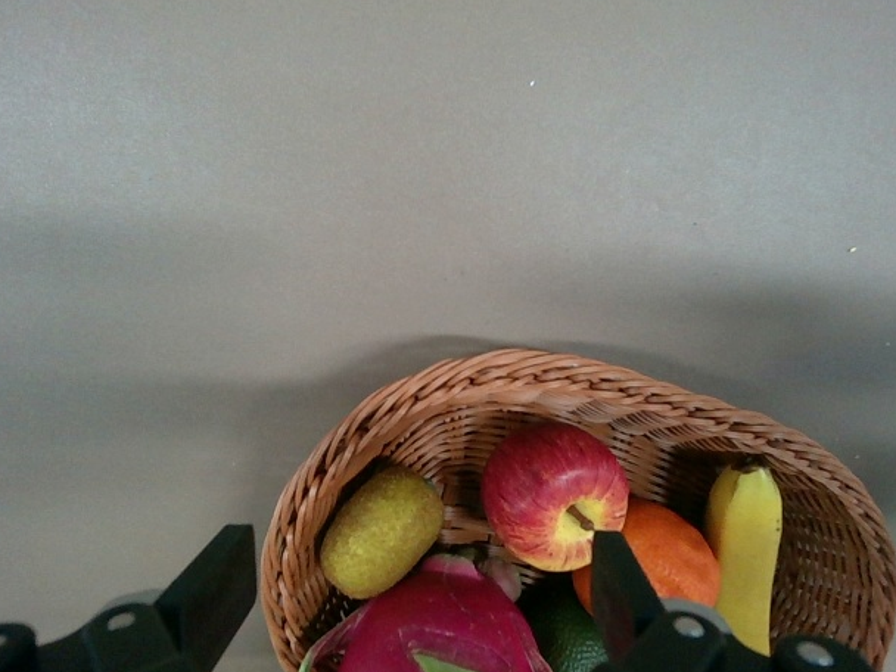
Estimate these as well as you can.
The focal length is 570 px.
Approaching the yellow-green fruit seen at (379, 531) to sweep it over to the apple: come at it from the left or right, in camera terms?
left
If someone named the wrong side of the apple for the yellow-green fruit seen at (379, 531) from the camera's view, which side would a correction say: right or left?
left
